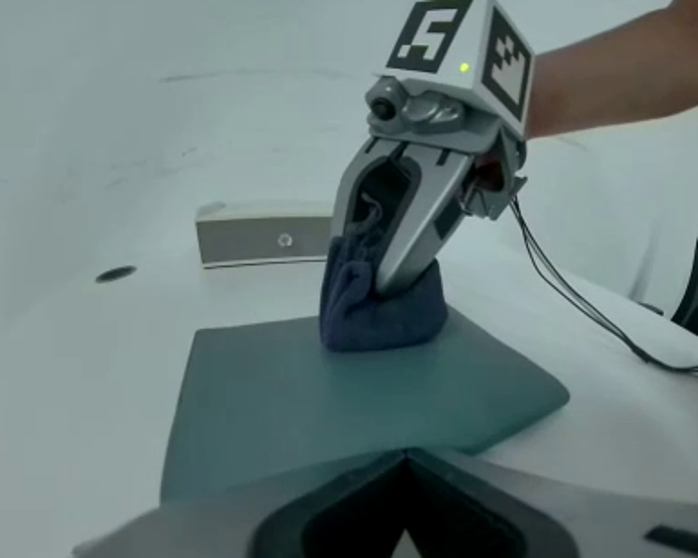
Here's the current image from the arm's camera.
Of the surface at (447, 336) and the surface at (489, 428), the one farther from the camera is the surface at (447, 336).
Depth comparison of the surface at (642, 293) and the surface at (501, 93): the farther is the surface at (642, 293).
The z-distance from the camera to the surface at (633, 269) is 82 cm.
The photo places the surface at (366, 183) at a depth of 20 cm.
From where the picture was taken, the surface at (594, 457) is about 9 cm away.
